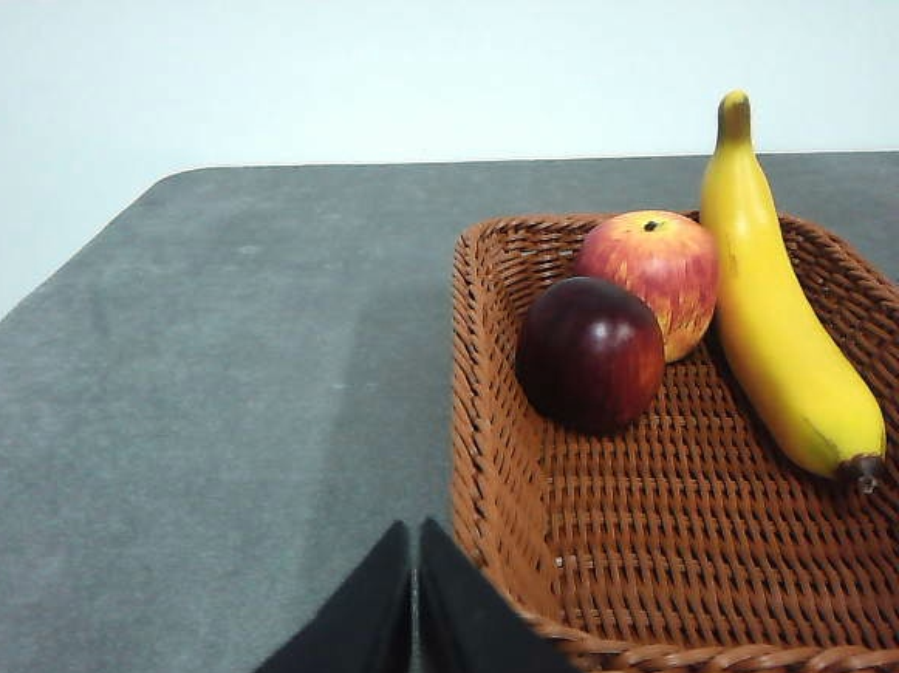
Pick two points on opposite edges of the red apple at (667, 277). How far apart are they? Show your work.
Physical span ≈ 7.0 cm
Edge pixels: (609, 218), (711, 321)
Span in pixels = √((711 - 609)² + (321 - 218)²) = 145 px
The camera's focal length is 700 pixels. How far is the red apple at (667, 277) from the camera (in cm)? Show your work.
Depth = focal length × physical span / span in pixels = 700 × 7.0 / 145 = 33.8 cm
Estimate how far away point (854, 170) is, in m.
0.635
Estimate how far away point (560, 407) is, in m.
0.304
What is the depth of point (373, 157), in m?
0.692
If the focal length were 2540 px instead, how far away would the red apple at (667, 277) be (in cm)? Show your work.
Depth = focal length × physical span / span in pixels = 2540 × 7.0 / 145 = 122.6 cm
